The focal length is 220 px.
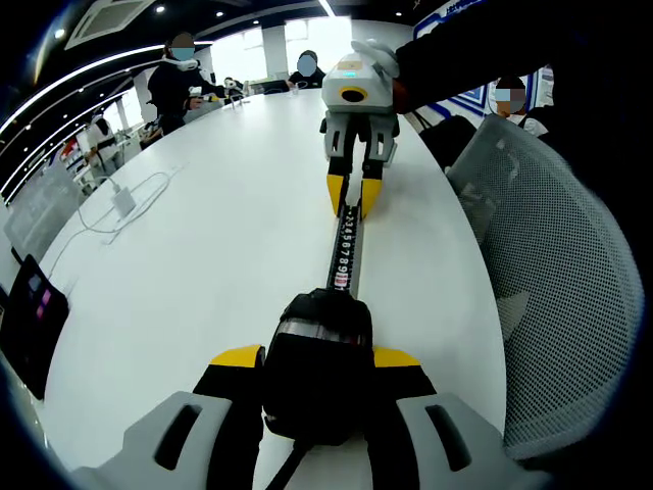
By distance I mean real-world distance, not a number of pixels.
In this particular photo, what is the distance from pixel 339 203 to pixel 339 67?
155 mm

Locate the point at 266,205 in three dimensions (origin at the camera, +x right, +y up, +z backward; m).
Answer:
(-0.074, 0.058, -0.288)

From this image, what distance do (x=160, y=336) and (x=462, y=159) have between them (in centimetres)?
48.8

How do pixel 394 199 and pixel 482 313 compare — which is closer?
pixel 482 313

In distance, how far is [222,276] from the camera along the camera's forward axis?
0.682ft

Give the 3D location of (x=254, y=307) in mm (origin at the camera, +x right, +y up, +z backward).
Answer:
(-59, -54, -183)

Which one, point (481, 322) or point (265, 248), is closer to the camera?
point (481, 322)

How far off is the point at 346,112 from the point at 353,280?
193 millimetres

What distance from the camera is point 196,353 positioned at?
150 mm

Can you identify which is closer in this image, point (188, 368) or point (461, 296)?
point (188, 368)

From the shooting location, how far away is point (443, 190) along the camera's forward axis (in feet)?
0.997

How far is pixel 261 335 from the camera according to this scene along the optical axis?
0.165m

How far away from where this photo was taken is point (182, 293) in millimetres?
193

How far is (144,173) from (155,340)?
614mm

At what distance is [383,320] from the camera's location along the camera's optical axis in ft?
0.559

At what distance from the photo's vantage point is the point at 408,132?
0.522m

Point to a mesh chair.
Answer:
(555, 295)

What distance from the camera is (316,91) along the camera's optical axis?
1344 millimetres
